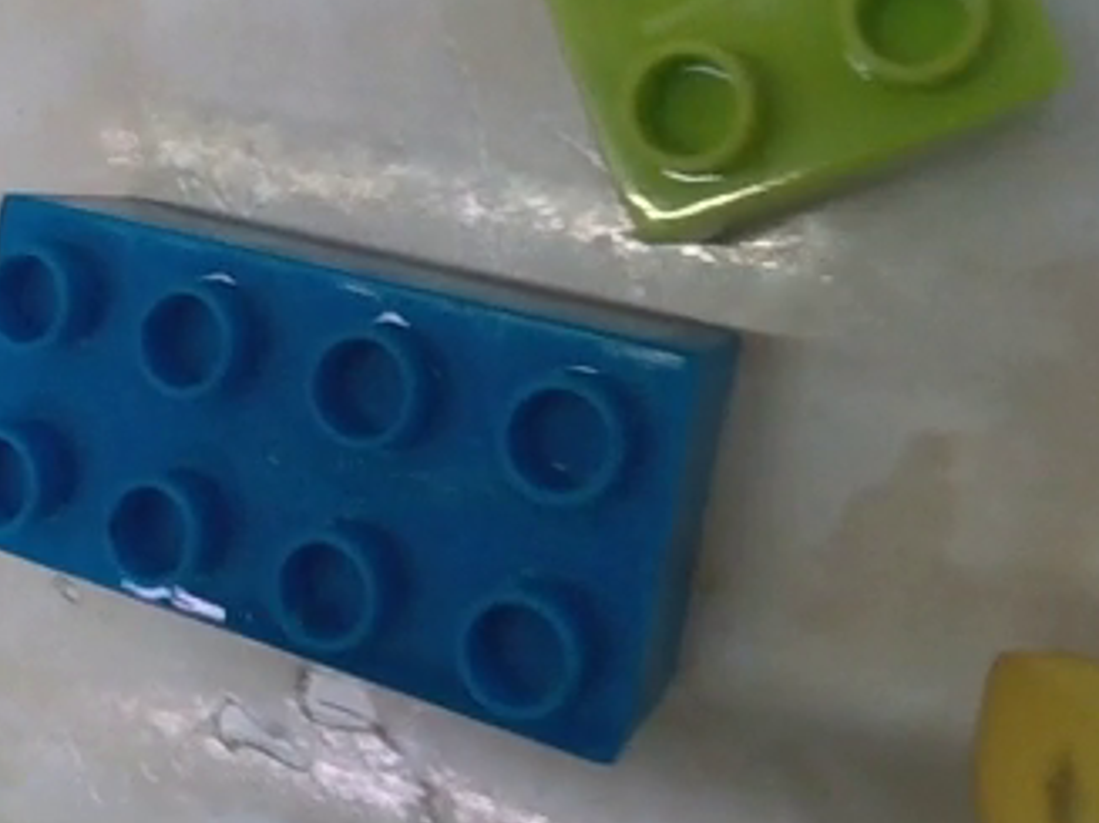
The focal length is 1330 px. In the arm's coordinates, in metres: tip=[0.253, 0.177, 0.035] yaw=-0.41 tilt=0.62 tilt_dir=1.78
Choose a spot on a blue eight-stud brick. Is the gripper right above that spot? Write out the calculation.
Blue eight-stud brick: pixel (351, 512)
Going straight down, the gripper lands at: (489, 702)
Error right in the image ~ -0.012 m
Error up in the image ~ 0.013 m
Image right, in the arm's axes = (cos(yaw), sin(yaw)) = (cos(-0.41), sin(-0.41)) = (0.917, -0.399)
Image up, in the arm's axes = (-sin(yaw), cos(yaw)) = (0.399, 0.917)
Move = error right * image right + error up * image up = -0.012 * (0.917, -0.399) + 0.013 * (0.399, 0.917) = (-0.006, 0.017) m
Target = tip + move = (0.253, 0.177) + (-0.006, 0.017) = (0.247, 0.194) m
Distance to move = sqrt((-0.006)**2 + 0.017**2) = 0.018 m
Lined up (within 0.02 m)? 0.018 < 0.02, so yes
